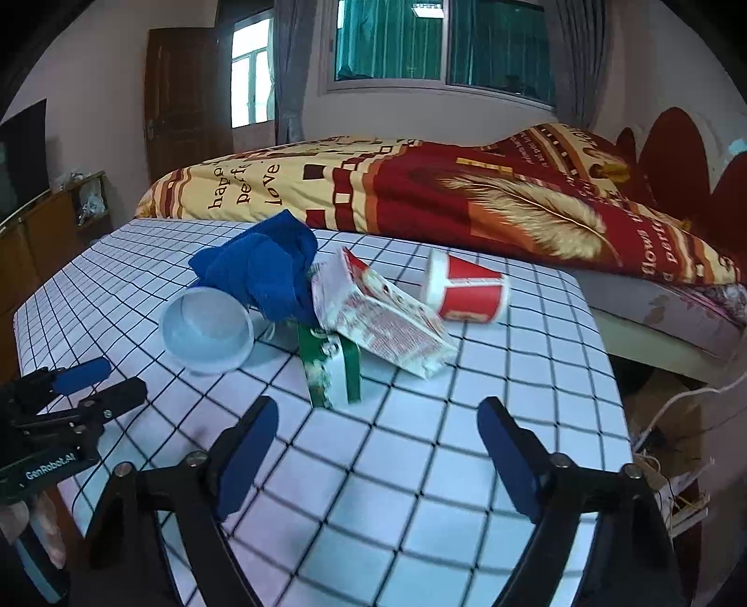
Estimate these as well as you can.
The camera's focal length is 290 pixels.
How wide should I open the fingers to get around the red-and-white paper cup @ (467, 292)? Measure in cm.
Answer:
5.8 centimeters
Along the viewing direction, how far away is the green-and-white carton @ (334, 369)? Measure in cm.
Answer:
17.8 centimeters
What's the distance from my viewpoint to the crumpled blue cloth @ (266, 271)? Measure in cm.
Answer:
18.8 centimeters
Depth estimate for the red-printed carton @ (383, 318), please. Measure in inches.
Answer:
6.9 inches
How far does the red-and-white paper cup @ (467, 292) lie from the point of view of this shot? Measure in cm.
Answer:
24.9 centimeters
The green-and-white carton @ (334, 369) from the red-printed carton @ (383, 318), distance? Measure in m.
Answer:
0.045 meters
